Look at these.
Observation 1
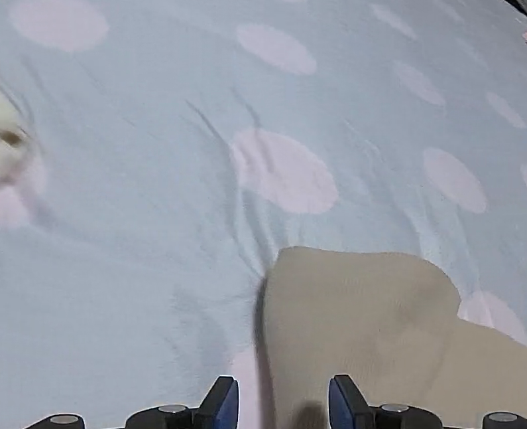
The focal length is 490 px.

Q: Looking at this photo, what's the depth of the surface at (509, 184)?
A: It's 44 cm away.
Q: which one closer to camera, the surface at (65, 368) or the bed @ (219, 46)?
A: The surface at (65, 368) is the nearer one.
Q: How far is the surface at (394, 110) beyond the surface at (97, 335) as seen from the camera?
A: 23 cm farther.
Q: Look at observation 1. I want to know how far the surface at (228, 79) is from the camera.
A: It's about 33 cm away.
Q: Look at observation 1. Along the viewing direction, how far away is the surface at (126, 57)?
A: The depth is 30 cm.
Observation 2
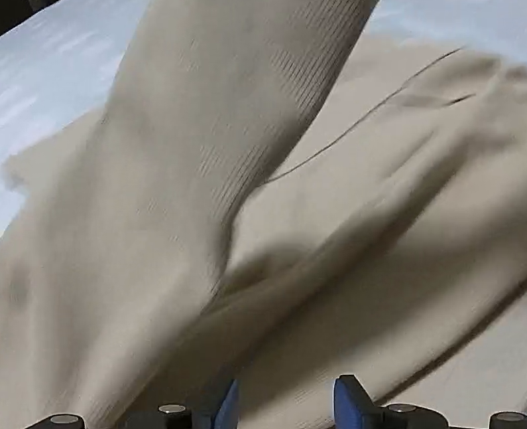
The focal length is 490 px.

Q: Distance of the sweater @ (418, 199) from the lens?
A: 26 cm from the camera.
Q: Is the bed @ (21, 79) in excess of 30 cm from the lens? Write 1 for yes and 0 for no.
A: 1
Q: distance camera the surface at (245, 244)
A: It's roughly 27 cm from the lens.
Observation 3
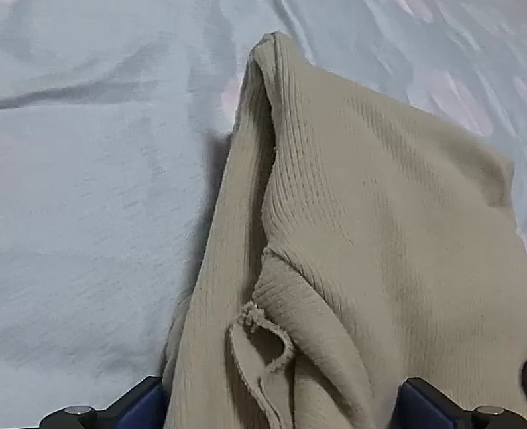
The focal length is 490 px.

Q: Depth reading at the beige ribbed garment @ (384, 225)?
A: The camera is 15 cm from the beige ribbed garment @ (384, 225).
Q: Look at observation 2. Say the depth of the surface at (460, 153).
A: 27 cm.
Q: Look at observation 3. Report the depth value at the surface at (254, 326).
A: Around 13 cm.
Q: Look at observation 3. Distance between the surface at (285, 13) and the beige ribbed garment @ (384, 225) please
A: ~19 cm
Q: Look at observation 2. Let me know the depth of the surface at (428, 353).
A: 20 cm or so.
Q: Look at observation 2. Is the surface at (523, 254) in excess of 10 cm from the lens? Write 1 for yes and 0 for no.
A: 1
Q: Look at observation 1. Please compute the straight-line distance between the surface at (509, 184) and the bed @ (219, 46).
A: Straight line: 29 cm.
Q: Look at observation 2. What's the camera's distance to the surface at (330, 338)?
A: The camera is 22 cm from the surface at (330, 338).
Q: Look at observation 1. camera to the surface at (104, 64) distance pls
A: I'd estimate 29 cm.
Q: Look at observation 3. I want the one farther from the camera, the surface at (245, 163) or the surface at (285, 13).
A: The surface at (285, 13) is the more distant one.
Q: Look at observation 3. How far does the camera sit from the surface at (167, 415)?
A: That's 12 cm.
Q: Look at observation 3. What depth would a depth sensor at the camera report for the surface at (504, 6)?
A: Its depth is about 65 cm.
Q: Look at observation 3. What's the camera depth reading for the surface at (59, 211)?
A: 16 cm.
